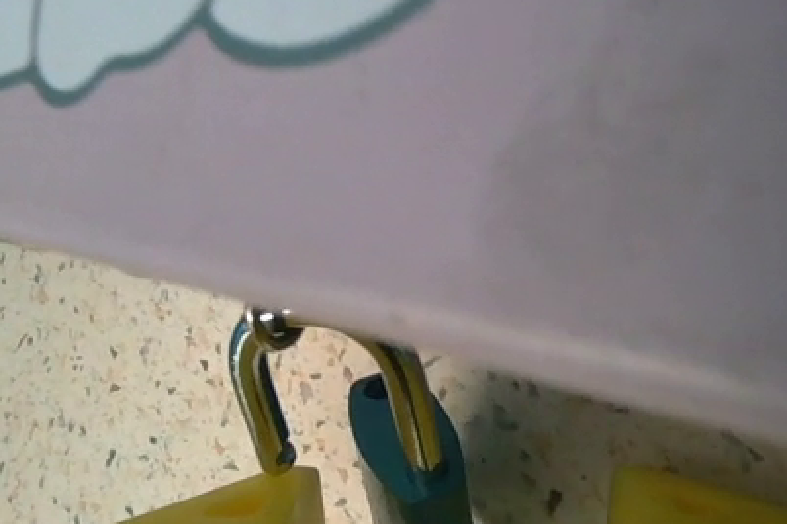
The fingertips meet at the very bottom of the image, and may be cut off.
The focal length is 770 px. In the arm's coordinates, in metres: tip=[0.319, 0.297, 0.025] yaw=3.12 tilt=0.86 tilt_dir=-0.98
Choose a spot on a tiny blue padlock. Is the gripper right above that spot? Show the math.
Tiny blue padlock: at (404, 433)
Spot straight below the gripper: (464, 505)
Gap right in the picture ≈ 0.002 m
Gap up in the picture ≈ 0.009 m
Picture right, in the arm's axes = (cos(yaw), sin(yaw)) = (cos(3.12), sin(3.12)) = (-1.000, 0.022)
Picture up, in the arm's axes = (-sin(yaw), cos(yaw)) = (-0.022, -1.000)
Move = gap right × picture right + gap up × picture up = 0.002 × (-1.000, 0.022) + 0.009 × (-0.022, -1.000) = (-0.002, -0.009) m
Target = tip + move = (0.319, 0.297) + (-0.002, -0.009) = (0.317, 0.288) m
Length of the move = √((-0.002)² + (-0.009)²) = 0.009 m
Lined up (within 0.02 m)? 0.009 < 0.02, so yes
